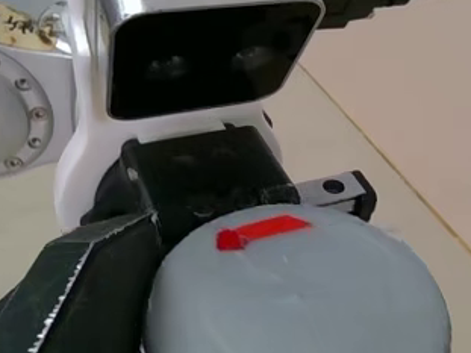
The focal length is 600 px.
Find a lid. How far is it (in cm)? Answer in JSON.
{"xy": [294, 328], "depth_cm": 8.3}
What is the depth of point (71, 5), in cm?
11.6
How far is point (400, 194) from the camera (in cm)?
44.8
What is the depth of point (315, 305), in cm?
8.6
